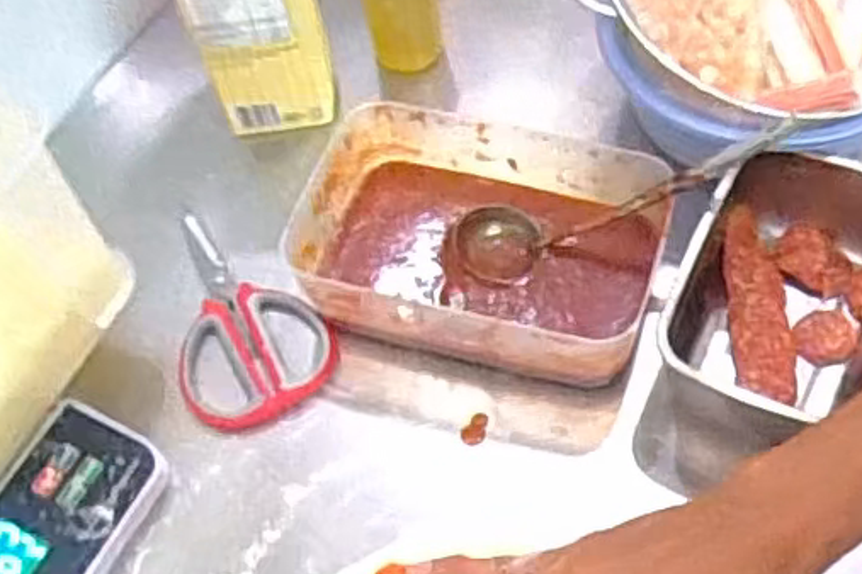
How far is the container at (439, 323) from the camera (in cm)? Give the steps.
Opposite edges: (298, 198), (653, 279)
True size ≈ 23.2 cm
Size in pixels = √((653 - 298)² + (279 - 198)²) = 364 px
Focal length ≈ 990 px
Depth = focal length × true size / size in pixels = 990 × 23.2 / 364 = 63.1 cm
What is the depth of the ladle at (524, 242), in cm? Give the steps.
Opposite edges: (449, 231), (789, 135)
True size ≈ 21.8 cm
Size in pixels = √((789 - 449)² + (231 - 135)²) = 353 px
Depth = focal length × true size / size in pixels = 990 × 21.8 / 353 = 61.1 cm
